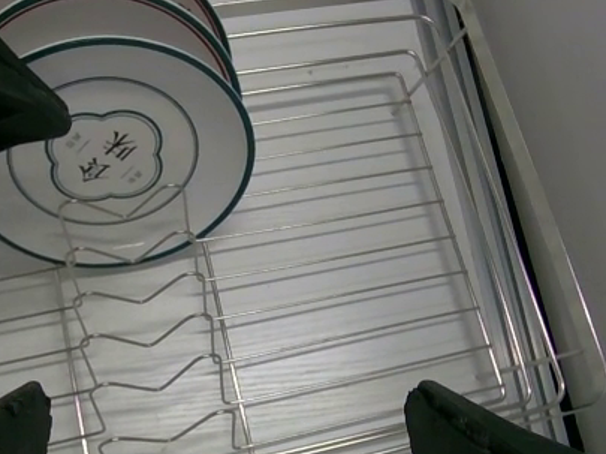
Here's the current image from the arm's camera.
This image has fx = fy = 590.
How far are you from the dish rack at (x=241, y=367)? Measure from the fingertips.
28.4 cm
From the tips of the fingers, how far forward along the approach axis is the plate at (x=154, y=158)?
23.5 cm
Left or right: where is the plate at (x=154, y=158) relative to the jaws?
Left
